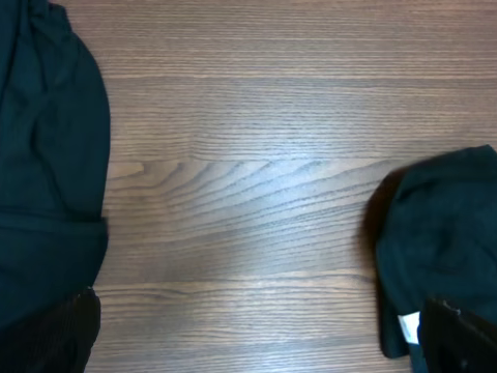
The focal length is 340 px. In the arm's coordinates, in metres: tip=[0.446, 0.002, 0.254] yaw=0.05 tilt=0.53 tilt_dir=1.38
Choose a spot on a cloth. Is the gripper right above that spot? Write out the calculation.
Cloth: at (468, 248)
Where the gripper would land: (225, 233)
Offset right in the picture: about 0.240 m
Offset up in the picture: about -0.012 m
Picture right, in the arm's axes = (cos(yaw), sin(yaw)) = (cos(0.05), sin(0.05)) = (0.999, 0.050)
Picture up, in the arm's axes = (-sin(yaw), cos(yaw)) = (-0.050, 0.999)
Move = offset right * picture right + offset up * picture up = 0.240 * (0.999, 0.050) + (-0.012) * (-0.050, 0.999) = (0.240, 0.000) m
Target = tip + move = (0.446, 0.002) + (0.240, 0.000) = (0.686, 0.002) m
Distance to move = sqrt(0.240^2 + 0.000^2) = 0.240 m
Lined up (within 0.02 m)? 0.240 >= 0.02, so no
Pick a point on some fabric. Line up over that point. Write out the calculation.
Fabric: at (19, 115)
Where the gripper would land: (225, 233)
Offset right in the picture: about -0.189 m
Offset up in the picture: about 0.108 m
Picture right, in the arm's axes = (cos(yaw), sin(yaw)) = (cos(0.05), sin(0.05)) = (0.999, 0.050)
Picture up, in the arm's axes = (-sin(yaw), cos(yaw)) = (-0.050, 0.999)
Move = offset right * picture right + offset up * picture up = -0.189 * (0.999, 0.050) + 0.108 * (-0.050, 0.999) = (-0.194, 0.098) m
Target = tip + move = (0.446, 0.002) + (-0.194, 0.098) = (0.252, 0.100) m
Distance to move = sqrt((-0.194)^2 + 0.098^2) = 0.217 m
Lined up before moving (within 0.02 m)? 0.217 >= 0.02, so no
